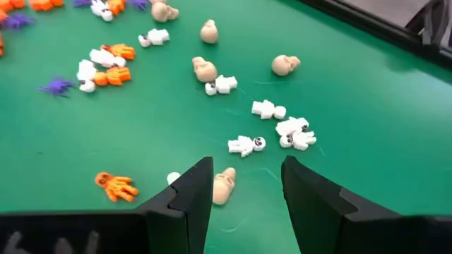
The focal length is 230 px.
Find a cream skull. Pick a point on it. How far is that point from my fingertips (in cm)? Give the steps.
Where the fingertips would meet: at (248, 166), depth: about 10.9 cm
Cream skull: at (224, 185), depth: about 19.5 cm
Forward = object depth - fingertip depth = 19.5 - 10.9 = 8.6 cm
Right of the fingertips: about -1.2 cm
Down from the fingertips: about 3.0 cm
Straight-line distance = sqrt(forward^2 + right^2 + down^2) = sqrt(8.6^2 + (-1.2)^2 + 3.0^2) = 9.2 cm
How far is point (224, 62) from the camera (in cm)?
27.6
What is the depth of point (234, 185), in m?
0.211
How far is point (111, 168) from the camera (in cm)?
20.8
